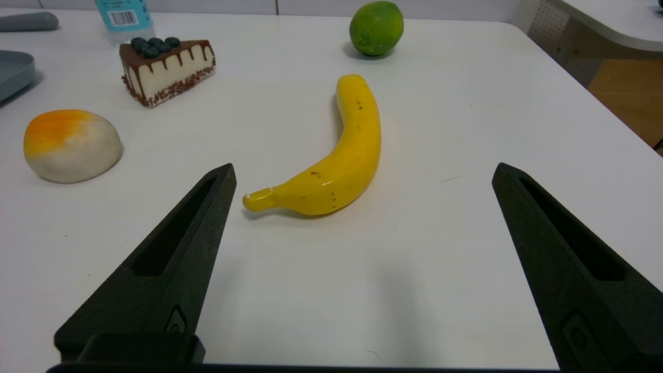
Prompt: What's the camera depth reading for point <592, 195>?
Response: 268 millimeters

Prompt: closer one? point <302, 319> / point <430, 160>
Response: point <302, 319>

Prompt: Compute the norm of the vector from point <435, 195> to point <302, 319>.
Response: 141 millimeters

Prompt: What's the depth of point <211, 71> in this frame?
Response: 394 millimeters

Prompt: Please report the distance between the lens and point <435, 195>.
Response: 264 millimeters

Prompt: Of the two, point <331, 356> and point <158, 33>, which is closest to the camera?
Response: point <331, 356>

Prompt: How far does point <158, 33> sit from point <592, 195>?
Response: 578 millimeters

